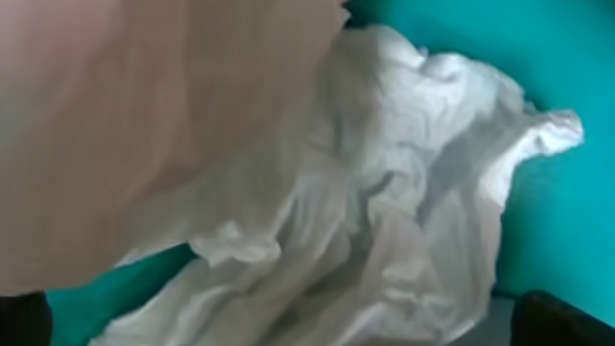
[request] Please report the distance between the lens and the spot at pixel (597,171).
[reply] Looks like 0.13 m.
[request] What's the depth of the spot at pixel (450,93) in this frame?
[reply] 0.11 m from the camera.
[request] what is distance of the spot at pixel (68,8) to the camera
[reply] It's about 0.10 m away.
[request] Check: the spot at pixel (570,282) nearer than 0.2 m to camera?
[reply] yes
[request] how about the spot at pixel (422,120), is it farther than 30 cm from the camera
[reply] no
